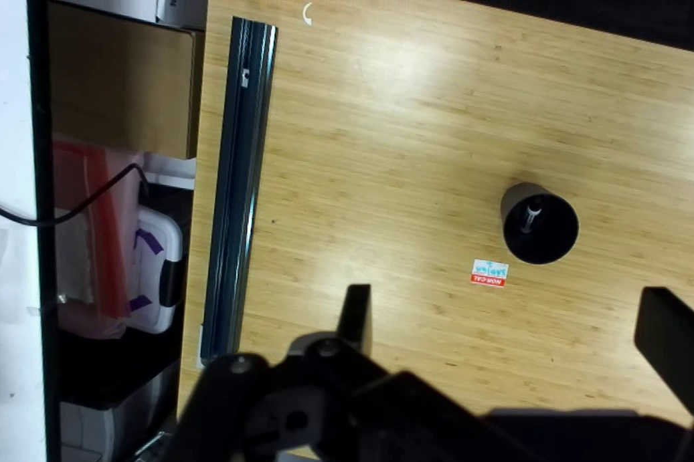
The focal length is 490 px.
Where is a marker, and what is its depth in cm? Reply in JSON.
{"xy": [533, 215], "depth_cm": 64.7}
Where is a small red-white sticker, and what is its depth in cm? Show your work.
Pixel: (489, 273)
Edge pixels: (472, 270), (506, 276)
Span in the image = sqrt((506 - 472)^2 + (276 - 270)^2) = 35 px
Physical span: about 5.3 cm
Distance = focal length * physical span / span in the image = 490 * 5.3 / 35 = 74.2 cm
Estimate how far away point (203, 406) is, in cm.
9.4
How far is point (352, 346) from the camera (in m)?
0.120
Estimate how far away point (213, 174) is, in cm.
71.2
